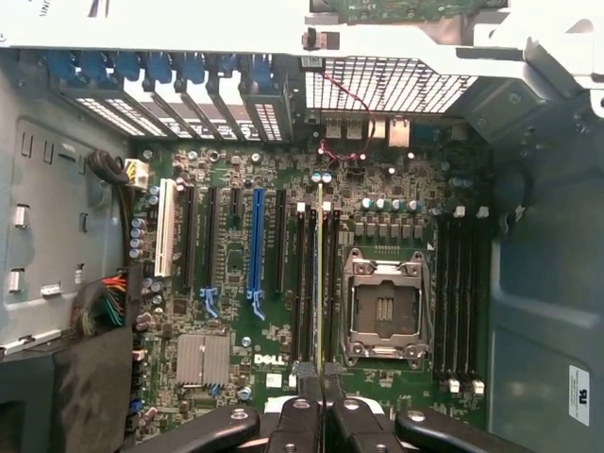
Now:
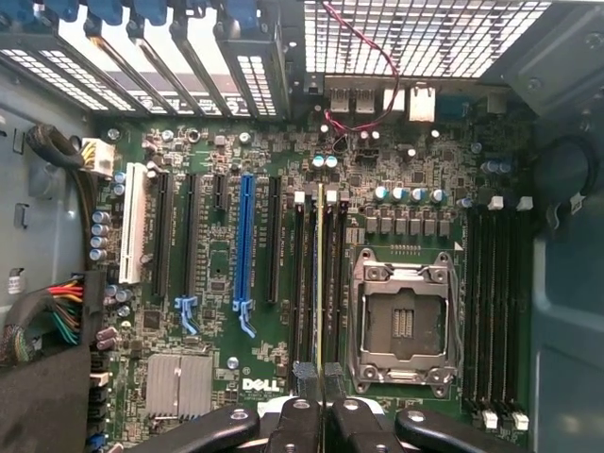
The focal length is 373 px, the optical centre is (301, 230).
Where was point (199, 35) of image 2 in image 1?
[227, 89]
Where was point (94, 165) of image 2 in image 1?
[135, 181]
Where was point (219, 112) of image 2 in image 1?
[235, 137]
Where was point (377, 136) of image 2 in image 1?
[363, 157]
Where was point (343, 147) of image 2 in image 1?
[336, 166]
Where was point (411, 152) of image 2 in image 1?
[391, 170]
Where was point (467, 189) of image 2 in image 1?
[437, 200]
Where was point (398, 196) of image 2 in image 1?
[381, 206]
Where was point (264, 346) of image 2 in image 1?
[272, 328]
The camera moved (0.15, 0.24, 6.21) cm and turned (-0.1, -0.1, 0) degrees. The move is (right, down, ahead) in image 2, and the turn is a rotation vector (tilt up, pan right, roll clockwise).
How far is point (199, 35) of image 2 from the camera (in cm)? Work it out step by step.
In image 1: (227, 89)
Lens distortion: small
Without the rotation = (227, 89) rotated by (0.1, 0.1, 0) degrees = (228, 88)
Parallax in y = 88 − 35 = 53 px
Pixels from centre = 88 − 230 = -142 px
Depth = (focal length × move down − pixels from centre × move ahead) / parallax = (373 × 0.24 − (-142) × 6.21) / 53 = (89.52 − (-881.82)) / 53 = 971.34 / 53 = 18.3 cm
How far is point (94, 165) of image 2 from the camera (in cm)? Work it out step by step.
In image 1: (135, 181)
Lens distortion: small
Without the rotation = (135, 181) rotated by (0.1, 0.1, 0) degrees = (136, 180)
Parallax in x = 136 − 94 = 42 px
Pixels from centre = 136 − 301 = -165 px
Depth = (focal length × move right − pixels from centre × move ahead) / parallax = (373 × 0.15 − (-165) × 6.21) / 42 = (55.95 − (-1024.65)) / 42 = 1080.6 / 42 = 25.7 cm
